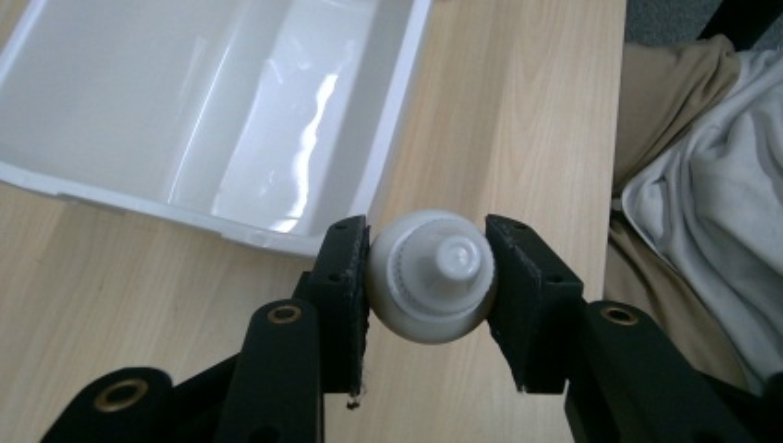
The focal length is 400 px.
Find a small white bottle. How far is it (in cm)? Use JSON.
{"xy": [431, 272], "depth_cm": 8.1}
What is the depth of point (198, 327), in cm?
27.3
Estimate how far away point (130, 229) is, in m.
0.291
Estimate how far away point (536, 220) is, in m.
0.283
